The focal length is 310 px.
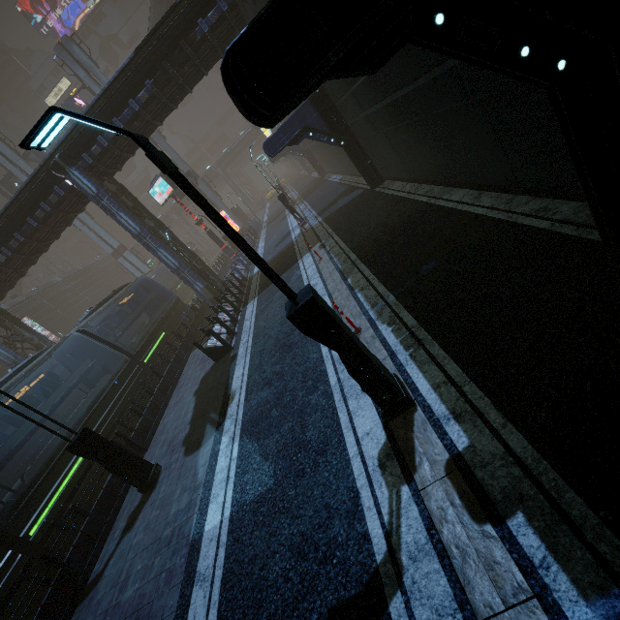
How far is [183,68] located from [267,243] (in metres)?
12.3

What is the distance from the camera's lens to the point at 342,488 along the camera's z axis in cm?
470

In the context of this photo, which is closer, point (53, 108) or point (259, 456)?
point (53, 108)

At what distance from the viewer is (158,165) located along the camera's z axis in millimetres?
3209

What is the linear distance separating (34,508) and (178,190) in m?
28.9

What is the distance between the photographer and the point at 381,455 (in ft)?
15.3

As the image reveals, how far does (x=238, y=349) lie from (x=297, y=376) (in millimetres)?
5074

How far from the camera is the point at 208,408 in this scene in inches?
400

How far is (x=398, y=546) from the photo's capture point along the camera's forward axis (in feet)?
12.0

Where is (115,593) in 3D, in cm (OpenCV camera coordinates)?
(-414, 604, 661)

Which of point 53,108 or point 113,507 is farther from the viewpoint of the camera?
point 113,507

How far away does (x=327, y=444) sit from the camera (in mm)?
5531

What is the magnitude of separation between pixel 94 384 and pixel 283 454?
12200mm

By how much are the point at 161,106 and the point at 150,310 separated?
1319cm

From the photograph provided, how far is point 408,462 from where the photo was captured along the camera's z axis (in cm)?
426

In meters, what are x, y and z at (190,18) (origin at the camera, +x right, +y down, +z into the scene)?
(-5.92, -14.40, 15.34)

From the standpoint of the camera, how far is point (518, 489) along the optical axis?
3.26 metres

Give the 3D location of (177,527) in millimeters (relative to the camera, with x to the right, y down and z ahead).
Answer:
(-2889, 4752, 6773)

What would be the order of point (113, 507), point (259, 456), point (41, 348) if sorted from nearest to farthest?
point (259, 456), point (113, 507), point (41, 348)

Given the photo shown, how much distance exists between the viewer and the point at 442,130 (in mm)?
8102

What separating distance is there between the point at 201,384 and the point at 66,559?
590 cm

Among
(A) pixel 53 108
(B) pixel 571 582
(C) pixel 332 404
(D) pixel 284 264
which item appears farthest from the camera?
(D) pixel 284 264

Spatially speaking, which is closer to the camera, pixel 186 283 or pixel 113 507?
pixel 113 507
